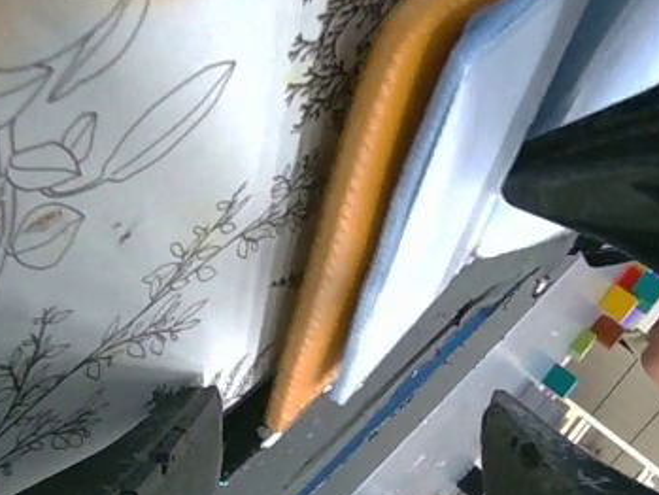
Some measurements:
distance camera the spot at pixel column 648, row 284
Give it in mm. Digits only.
764
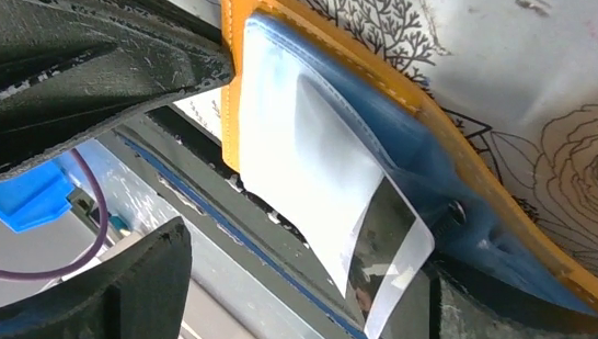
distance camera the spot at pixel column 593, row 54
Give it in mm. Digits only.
74
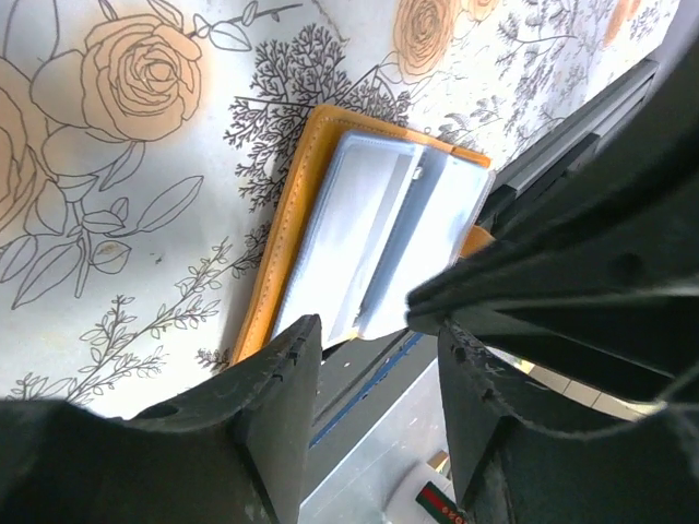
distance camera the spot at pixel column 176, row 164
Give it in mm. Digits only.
117
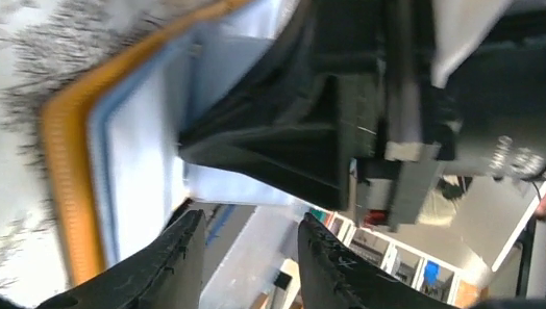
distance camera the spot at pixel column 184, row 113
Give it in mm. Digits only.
195
